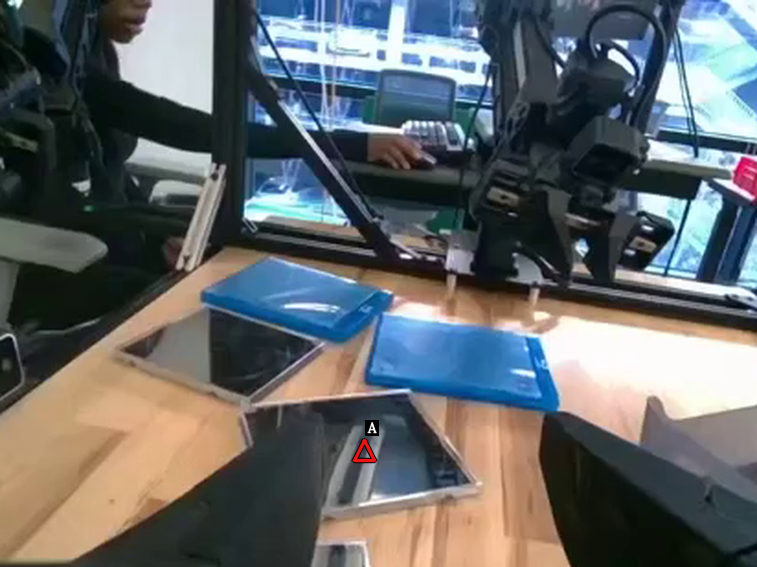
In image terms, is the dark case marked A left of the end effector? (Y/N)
Y

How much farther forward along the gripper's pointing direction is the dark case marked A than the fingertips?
27.4 centimeters

